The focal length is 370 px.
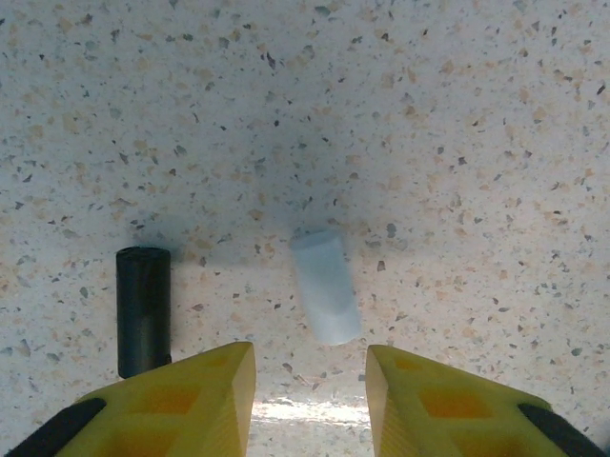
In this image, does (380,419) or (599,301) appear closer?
(380,419)

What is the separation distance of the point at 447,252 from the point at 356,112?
5.2cm

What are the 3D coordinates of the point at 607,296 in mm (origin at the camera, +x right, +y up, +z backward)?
(101, -23, -123)

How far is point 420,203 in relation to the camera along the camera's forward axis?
0.11 meters

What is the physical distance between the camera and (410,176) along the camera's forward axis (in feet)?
0.37

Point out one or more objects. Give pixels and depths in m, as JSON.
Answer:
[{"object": "black cap", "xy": [143, 309], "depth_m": 0.107}, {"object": "white cap", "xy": [326, 286], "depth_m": 0.118}]

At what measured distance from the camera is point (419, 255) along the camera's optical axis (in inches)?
4.64

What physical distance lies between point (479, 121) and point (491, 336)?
7.1cm

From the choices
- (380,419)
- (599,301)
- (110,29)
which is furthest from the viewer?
(599,301)

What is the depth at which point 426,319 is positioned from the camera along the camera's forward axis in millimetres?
122

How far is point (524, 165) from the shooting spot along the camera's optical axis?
113 mm

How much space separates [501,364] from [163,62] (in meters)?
0.14

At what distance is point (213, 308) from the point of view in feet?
0.39

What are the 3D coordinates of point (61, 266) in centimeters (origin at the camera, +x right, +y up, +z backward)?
(-7.6, -1.2, -11.5)

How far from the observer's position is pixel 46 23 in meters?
0.10

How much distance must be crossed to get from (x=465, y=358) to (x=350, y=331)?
4.2 cm

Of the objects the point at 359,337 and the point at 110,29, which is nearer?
the point at 110,29

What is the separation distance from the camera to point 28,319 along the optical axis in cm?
11.8
